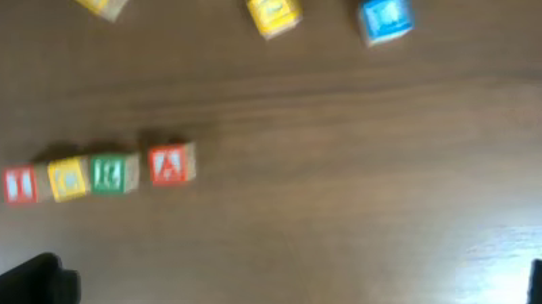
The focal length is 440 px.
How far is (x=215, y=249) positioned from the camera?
1.331 feet

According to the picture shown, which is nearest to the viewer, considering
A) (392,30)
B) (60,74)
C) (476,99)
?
(392,30)

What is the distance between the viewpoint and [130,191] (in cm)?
40.8

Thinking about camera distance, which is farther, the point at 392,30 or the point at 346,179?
the point at 346,179

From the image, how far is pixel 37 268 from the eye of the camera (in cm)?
8.4

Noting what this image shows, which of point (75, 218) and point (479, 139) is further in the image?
point (75, 218)

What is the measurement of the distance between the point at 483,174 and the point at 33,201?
1.342 ft

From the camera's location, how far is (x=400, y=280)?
391 millimetres

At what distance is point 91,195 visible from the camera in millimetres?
412

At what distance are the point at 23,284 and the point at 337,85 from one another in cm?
32.7

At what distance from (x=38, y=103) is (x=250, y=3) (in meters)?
0.22

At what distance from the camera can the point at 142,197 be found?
1.337 feet

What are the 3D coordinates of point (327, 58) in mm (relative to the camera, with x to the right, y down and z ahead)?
(50, -82, 378)

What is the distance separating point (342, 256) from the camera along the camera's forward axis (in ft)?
1.29

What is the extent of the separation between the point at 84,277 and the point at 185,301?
9.9 centimetres

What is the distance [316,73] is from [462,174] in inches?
6.03

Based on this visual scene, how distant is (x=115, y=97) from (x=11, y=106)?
0.10 meters

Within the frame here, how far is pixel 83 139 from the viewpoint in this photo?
40.7cm

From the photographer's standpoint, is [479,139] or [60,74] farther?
[60,74]

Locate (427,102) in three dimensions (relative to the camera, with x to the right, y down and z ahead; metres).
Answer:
(0.135, -0.043, 0.373)

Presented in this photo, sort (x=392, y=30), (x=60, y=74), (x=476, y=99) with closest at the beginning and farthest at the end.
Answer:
(x=392, y=30) < (x=476, y=99) < (x=60, y=74)

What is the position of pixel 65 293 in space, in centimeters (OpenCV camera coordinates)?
(-4.2, 2.9, 9.2)

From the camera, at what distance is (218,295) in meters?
0.41
